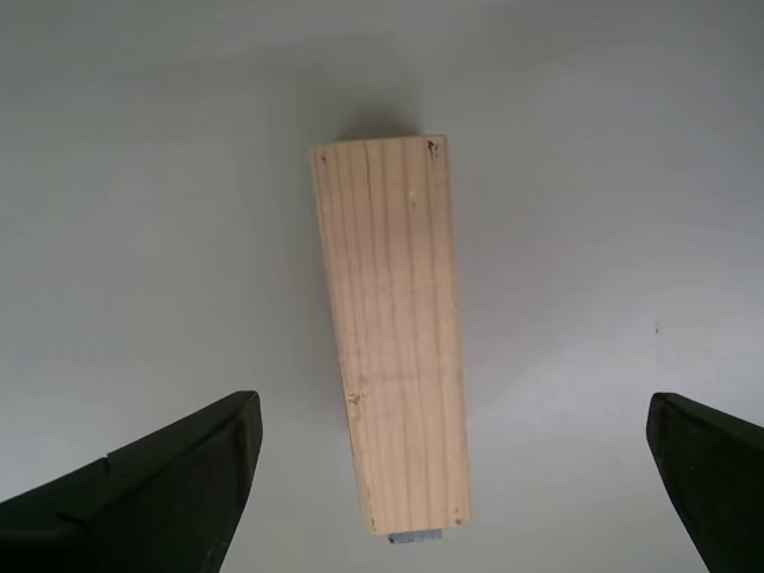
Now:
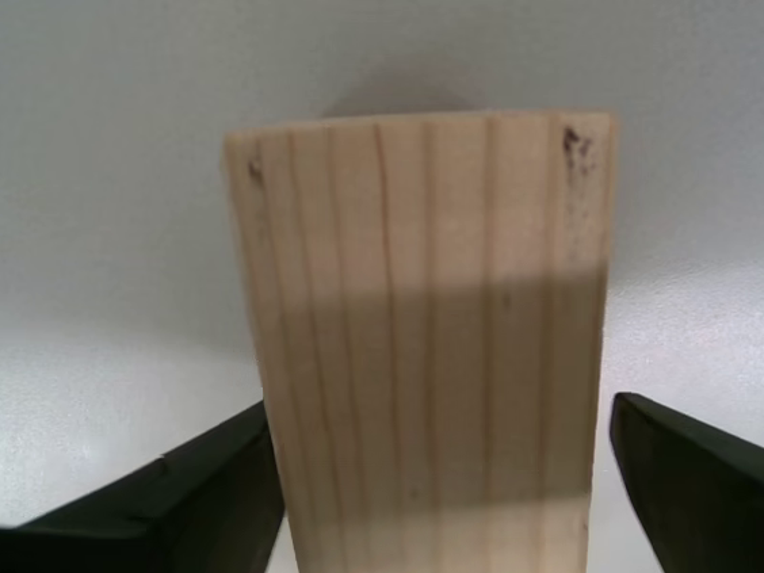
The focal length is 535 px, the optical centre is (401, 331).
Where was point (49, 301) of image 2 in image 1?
[182, 247]
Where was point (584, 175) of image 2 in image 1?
[437, 157]
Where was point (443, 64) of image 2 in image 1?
[399, 115]
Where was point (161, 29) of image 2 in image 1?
[255, 100]
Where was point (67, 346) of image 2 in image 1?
[189, 274]
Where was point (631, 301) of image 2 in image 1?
[511, 243]
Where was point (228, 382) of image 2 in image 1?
[281, 296]
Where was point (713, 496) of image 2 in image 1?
on the gripper
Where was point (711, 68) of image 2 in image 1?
[538, 115]
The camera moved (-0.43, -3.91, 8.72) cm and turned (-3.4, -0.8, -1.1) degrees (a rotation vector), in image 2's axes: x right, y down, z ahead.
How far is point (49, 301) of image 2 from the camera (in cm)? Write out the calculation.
In image 1: (182, 247)
Lens distortion: small
With the camera's turn undone = (182, 247) rotated by (3.4, 0.8, 1.1) degrees = (190, 211)
Disparity in x = 190 - 49 = 141 px
Pixels from centre = 190 - 401 = -211 px
Depth = (focal length * move right - pixels from centre * move ahead) / disparity = (535 * (-0.43) - (-211) * 8.72) / 141 = (-230.05 - (-1839.92)) / 141 = 1609.87 / 141 = 11.4 cm
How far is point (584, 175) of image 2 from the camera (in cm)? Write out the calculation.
In image 1: (437, 157)
Lens distortion: small
With the camera's turn undone = (437, 157) rotated by (3.4, 0.8, 1.1) degrees = (449, 122)
Disparity in x = 449 - 584 = -135 px
Pixels from centre = 449 - 401 = 48 px
Depth = (focal length * move right - pixels from centre * move ahead) / disparity = (535 * (-0.43) - 48 * 8.72) / (-135) = (-230.05 - 418.56) / (-135) = -648.61 / (-135) = 4.8 cm
